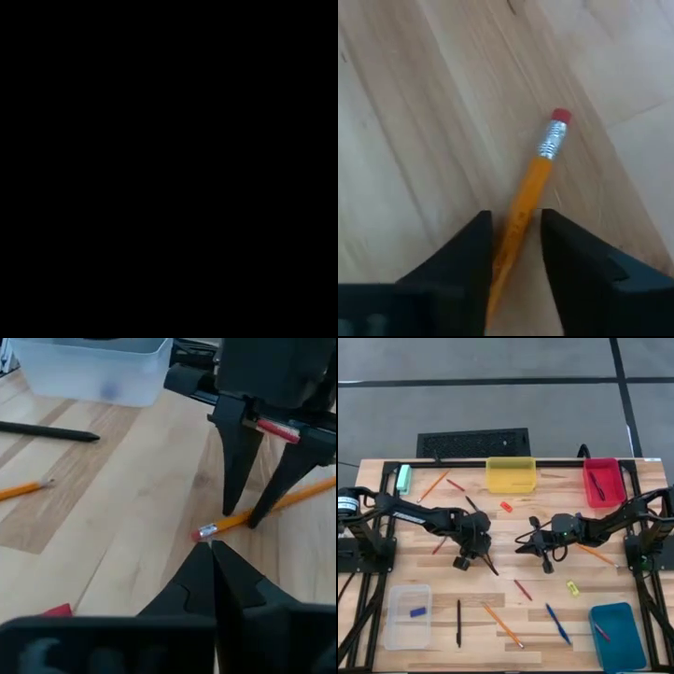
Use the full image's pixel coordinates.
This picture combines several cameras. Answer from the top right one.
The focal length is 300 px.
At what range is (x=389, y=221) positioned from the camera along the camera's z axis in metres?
0.095

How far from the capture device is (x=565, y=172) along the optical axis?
97 mm

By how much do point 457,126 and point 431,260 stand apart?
0.047 metres

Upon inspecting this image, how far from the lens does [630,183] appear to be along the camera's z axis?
3.83 inches

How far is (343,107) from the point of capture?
0.099m

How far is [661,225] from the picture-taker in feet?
0.315

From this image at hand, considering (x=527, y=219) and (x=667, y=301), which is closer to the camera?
(x=667, y=301)

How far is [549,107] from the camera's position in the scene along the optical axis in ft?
0.329

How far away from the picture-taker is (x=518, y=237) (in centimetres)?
9.5

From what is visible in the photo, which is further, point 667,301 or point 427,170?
point 427,170

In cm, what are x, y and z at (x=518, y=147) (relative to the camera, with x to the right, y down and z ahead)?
(0.4, -0.6, 9.8)

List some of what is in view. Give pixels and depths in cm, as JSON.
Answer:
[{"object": "pencil", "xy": [527, 202], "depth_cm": 9.5}]

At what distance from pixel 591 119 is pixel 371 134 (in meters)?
0.072

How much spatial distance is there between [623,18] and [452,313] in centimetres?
10.5

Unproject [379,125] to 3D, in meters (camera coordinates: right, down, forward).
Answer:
(-0.042, -0.014, 0.098)

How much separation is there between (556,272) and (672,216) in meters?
0.041

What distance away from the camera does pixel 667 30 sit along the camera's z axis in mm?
104
